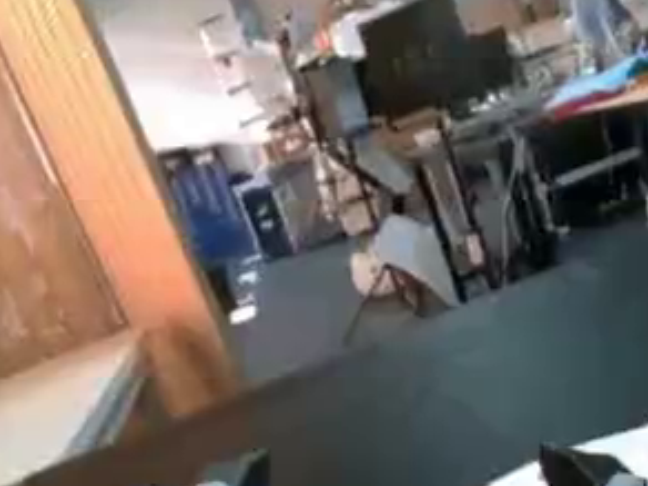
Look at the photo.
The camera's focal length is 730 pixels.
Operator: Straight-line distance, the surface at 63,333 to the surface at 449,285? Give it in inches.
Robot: 88.4in
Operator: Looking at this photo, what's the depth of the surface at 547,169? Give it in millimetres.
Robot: 4276mm
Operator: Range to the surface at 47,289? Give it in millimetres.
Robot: 1421mm
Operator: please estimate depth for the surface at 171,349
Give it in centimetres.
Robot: 117.7cm
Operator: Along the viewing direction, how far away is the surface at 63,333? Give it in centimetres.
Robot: 142.5cm
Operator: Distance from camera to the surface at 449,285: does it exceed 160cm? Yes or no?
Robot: Yes
